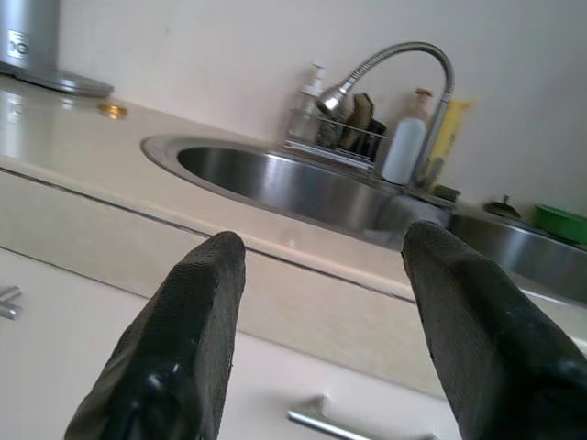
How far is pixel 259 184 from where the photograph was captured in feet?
2.394

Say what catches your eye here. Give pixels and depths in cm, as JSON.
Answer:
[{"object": "white bottle", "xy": [402, 146], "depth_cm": 73.7}]

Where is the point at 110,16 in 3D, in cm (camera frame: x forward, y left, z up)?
(83.2, 40.7, 44.7)

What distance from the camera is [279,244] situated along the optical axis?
0.889 feet

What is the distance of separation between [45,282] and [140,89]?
655 mm

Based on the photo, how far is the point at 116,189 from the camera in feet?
0.950

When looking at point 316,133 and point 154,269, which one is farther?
point 316,133

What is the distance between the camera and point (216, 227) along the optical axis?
0.274 metres

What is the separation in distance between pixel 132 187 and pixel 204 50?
0.623 meters

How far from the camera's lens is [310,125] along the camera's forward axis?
30.56 inches

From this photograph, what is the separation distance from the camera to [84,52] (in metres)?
0.859

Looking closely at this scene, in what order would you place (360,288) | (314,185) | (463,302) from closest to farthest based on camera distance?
1. (463,302)
2. (360,288)
3. (314,185)

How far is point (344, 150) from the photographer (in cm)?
75.5

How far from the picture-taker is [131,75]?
0.855 metres

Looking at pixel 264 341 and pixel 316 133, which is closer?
pixel 264 341

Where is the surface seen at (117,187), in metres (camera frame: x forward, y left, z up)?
(0.295, 0.138, 0.022)

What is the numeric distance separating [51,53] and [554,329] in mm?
1008

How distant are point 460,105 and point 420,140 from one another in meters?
0.115
